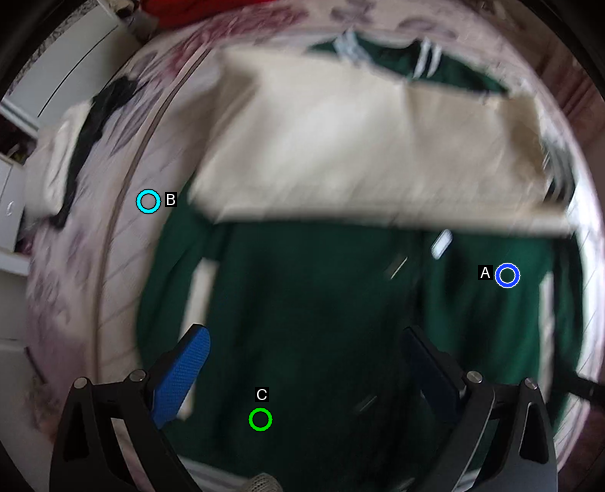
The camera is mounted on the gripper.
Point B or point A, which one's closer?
point A
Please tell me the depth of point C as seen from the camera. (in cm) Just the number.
18.5
